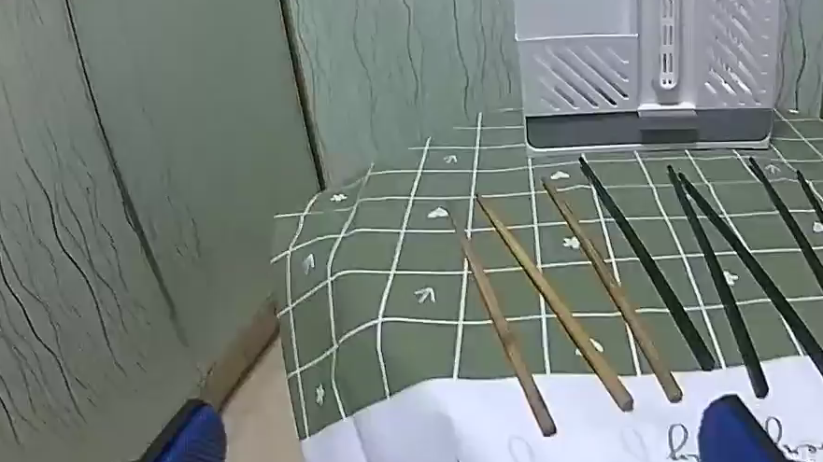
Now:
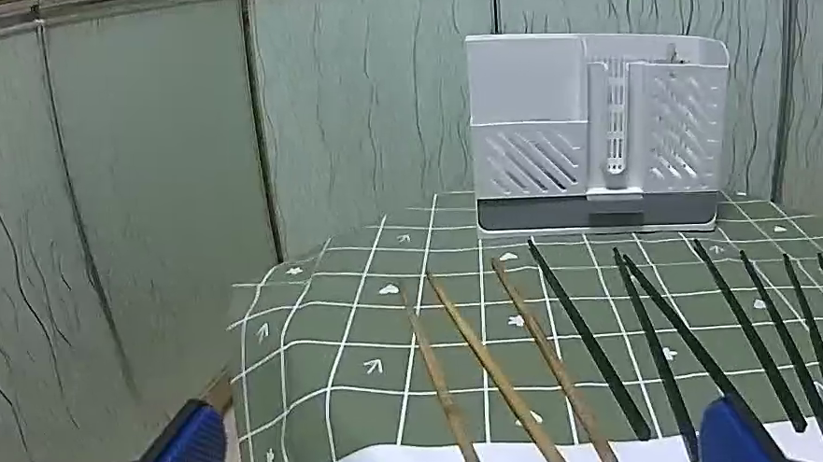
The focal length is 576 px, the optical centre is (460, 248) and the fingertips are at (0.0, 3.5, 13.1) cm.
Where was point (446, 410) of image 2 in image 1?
[503, 340]
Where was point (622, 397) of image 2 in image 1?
[684, 323]
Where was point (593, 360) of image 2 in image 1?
[653, 284]
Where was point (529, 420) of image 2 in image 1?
[589, 349]
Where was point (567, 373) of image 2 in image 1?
[627, 299]
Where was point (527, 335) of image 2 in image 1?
[583, 258]
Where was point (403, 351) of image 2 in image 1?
[455, 278]
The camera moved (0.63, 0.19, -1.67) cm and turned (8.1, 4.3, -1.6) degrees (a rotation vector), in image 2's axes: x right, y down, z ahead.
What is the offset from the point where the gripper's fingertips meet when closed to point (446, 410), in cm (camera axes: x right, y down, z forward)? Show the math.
Match in image 1: (503, 340)
Lens distortion: too large to triangulate
Estimated depth: about 32.7 cm
Right of the camera: about -0.8 cm
Down from the camera: about 9.4 cm
From the fingertips = (right, down, depth) - fingertips = (-0.8, 9.4, 32.7) - (0.0, 3.5, 13.1) = (-0.8, 5.9, 19.6) cm
Would closing now pinch that exact spot? no
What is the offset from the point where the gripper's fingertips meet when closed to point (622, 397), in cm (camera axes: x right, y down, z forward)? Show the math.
Match in image 1: (684, 323)
Lens distortion: too large to triangulate
Estimated depth: about 32.9 cm
Right of the camera: about 9.7 cm
Down from the camera: about 8.9 cm
From the fingertips = (right, down, depth) - fingertips = (9.7, 8.9, 32.9) - (0.0, 3.5, 13.1) = (9.7, 5.4, 19.8) cm
Would closing now pinch that exact spot? no
